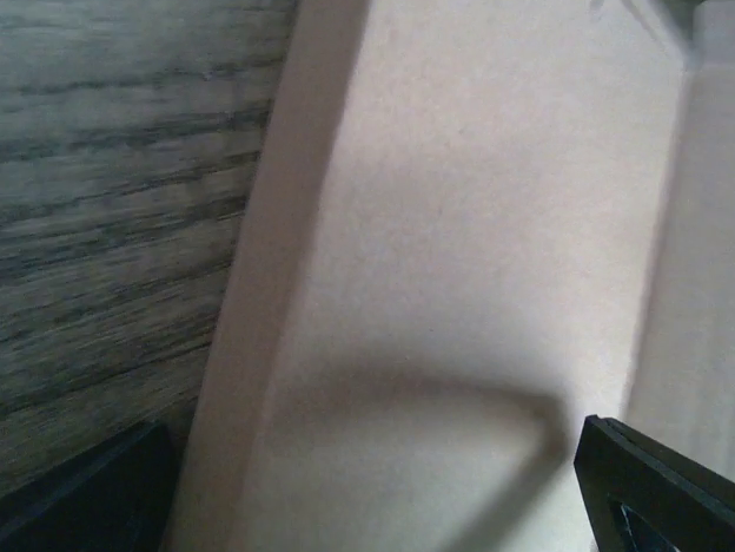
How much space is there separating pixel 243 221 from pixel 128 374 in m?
0.040

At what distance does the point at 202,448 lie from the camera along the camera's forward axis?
0.094m

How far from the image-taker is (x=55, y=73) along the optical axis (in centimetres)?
8.3

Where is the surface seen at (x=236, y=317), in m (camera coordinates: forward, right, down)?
(0.097, -0.027, 0.009)

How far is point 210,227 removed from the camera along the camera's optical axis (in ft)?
0.333

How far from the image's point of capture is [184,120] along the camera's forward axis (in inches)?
3.80

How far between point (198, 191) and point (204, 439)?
0.170ft

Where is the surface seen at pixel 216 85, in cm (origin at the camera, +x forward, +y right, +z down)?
(10.0, -3.3, -4.1)

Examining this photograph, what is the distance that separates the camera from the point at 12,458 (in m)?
0.083

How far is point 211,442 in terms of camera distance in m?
0.091

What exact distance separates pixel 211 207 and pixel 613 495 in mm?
97

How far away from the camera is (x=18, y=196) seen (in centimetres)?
8.1

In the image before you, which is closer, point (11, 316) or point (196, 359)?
point (11, 316)

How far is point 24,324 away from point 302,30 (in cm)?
8.4

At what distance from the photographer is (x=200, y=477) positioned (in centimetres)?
9.1

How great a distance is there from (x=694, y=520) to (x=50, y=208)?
0.114 m

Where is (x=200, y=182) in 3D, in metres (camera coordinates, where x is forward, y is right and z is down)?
(0.100, -0.036, -0.020)

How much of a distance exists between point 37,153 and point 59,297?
26mm

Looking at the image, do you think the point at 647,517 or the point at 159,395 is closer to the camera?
the point at 647,517

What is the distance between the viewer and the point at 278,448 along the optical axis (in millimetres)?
81
